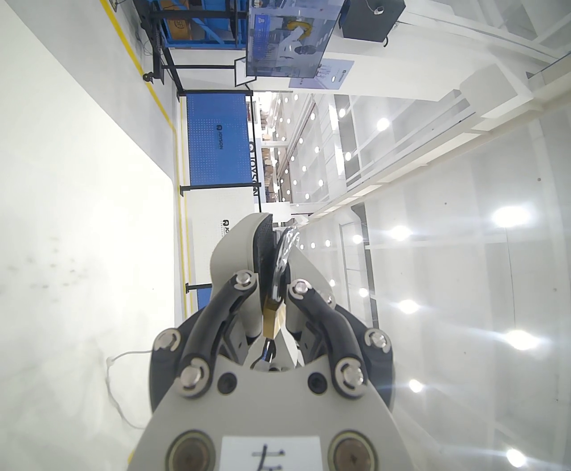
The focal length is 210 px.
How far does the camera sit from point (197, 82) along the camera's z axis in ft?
8.843

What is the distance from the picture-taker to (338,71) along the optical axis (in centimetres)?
270.2

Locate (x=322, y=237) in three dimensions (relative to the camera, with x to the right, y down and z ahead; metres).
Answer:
(1.689, 0.052, 8.163)

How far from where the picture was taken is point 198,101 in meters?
2.846

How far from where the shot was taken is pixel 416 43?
8.240ft

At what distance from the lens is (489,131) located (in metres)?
3.877

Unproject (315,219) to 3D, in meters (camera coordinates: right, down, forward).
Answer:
(1.446, -0.641, 8.336)

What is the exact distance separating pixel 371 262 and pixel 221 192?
5.723 m

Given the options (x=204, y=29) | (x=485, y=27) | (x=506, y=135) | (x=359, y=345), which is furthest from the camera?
(x=506, y=135)

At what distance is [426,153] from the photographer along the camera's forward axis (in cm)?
471.4

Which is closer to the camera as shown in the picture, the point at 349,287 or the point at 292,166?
the point at 349,287

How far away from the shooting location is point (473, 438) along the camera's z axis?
4504 mm

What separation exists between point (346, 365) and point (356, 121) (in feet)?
25.283

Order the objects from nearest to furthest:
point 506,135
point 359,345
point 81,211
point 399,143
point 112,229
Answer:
point 359,345 < point 81,211 < point 112,229 < point 506,135 < point 399,143

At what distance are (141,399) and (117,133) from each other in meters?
0.524

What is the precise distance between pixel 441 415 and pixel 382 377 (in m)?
8.176

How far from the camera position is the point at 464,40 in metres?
2.594

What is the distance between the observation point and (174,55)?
7.329 ft

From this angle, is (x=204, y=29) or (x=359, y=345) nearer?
(x=359, y=345)

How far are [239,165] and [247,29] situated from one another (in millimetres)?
1503

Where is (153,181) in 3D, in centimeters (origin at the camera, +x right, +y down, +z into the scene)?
(-30.3, -13.2, 51.0)

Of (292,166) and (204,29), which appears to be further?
(292,166)

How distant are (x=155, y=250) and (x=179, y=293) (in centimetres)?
248.8
